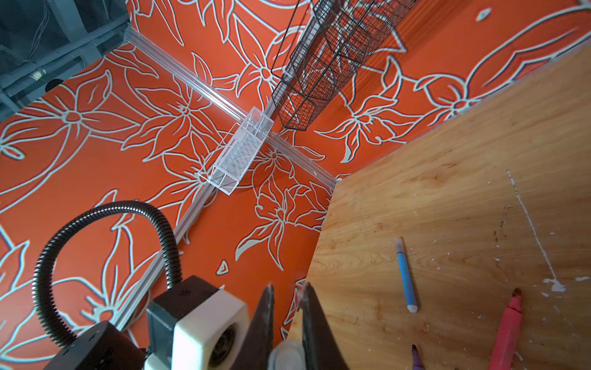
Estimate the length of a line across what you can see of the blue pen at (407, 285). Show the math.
True size: about 13.3 cm
Opposite edges: (397, 238), (413, 312)
Apparent size = sqrt((413 - 397)^2 + (312 - 238)^2) = 76 px
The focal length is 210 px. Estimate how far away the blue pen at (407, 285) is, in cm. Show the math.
Distance from the camera = focal length * true size / apparent size = 210 * 13.3 / 76 = 36.8 cm
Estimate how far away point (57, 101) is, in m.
0.599
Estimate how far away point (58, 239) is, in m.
0.164
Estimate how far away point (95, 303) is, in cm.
50.1
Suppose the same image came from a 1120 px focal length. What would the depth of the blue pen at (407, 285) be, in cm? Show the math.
Distance from the camera = focal length * true size / apparent size = 1120 * 13.3 / 76 = 196.0 cm
